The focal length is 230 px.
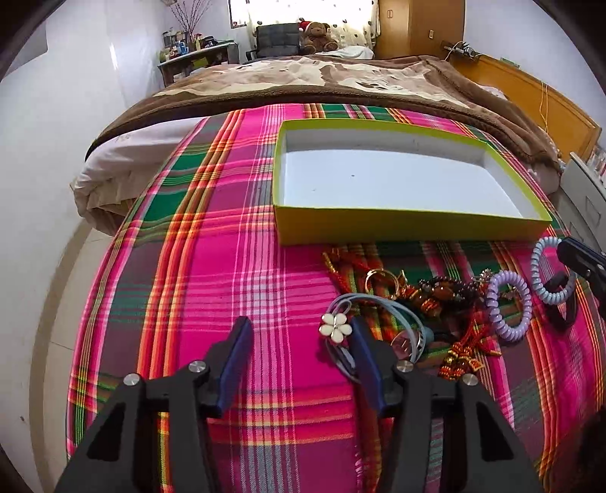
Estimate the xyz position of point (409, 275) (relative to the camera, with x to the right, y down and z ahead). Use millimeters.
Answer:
(72, 9, 141)

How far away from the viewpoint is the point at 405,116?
306 millimetres

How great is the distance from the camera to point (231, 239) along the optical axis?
0.162 meters

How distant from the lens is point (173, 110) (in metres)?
0.424

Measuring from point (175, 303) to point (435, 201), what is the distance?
0.730 ft

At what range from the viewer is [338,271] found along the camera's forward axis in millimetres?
144

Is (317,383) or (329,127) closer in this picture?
(317,383)

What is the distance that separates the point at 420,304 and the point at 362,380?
0.057 meters

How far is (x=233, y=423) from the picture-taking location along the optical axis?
9.4 centimetres

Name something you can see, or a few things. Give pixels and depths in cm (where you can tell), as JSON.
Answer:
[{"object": "white flower charm", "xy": [335, 328], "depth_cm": 11.0}, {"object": "gold ring", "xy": [397, 288]}]

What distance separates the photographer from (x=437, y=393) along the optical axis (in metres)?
0.063

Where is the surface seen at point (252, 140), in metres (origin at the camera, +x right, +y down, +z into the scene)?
(-0.057, -0.147, 0.255)

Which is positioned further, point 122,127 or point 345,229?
point 122,127

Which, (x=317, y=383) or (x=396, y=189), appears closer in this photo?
(x=317, y=383)

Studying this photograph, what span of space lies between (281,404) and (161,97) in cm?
86.4

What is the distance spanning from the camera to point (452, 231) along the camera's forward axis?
14.4 centimetres

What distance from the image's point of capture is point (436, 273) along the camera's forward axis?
0.463 feet

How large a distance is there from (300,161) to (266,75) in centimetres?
86.7
